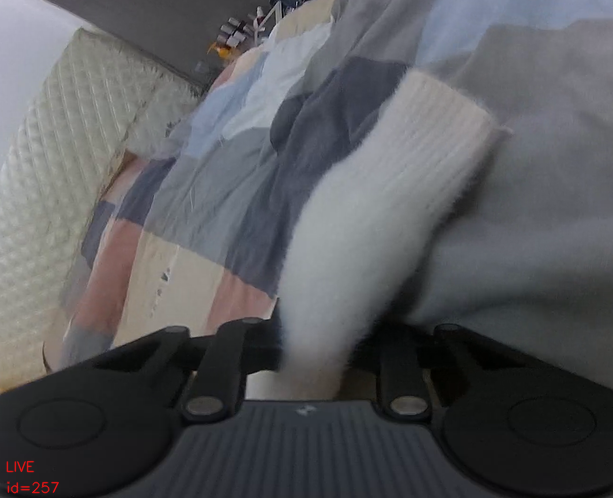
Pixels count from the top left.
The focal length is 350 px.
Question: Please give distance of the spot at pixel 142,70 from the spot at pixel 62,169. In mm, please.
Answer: 412

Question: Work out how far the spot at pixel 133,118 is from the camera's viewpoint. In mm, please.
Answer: 952

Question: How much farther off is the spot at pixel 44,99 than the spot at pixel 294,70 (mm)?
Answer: 426

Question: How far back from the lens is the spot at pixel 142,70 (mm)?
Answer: 944

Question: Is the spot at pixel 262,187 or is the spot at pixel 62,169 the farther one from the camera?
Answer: spot at pixel 62,169

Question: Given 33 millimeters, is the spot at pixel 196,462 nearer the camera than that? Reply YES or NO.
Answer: NO

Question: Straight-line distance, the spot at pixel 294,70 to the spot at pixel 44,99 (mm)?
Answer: 960

